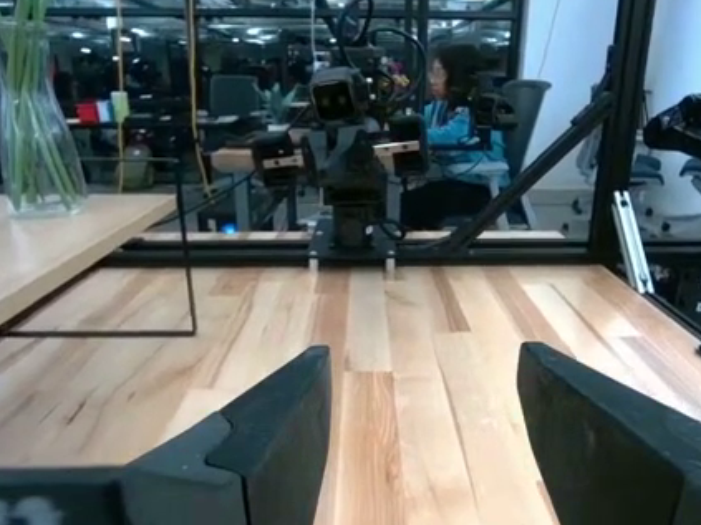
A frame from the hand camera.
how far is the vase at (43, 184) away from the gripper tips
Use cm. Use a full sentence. The straight-line distance between the gripper tips and the vase at (43, 184) is 43.4 cm.
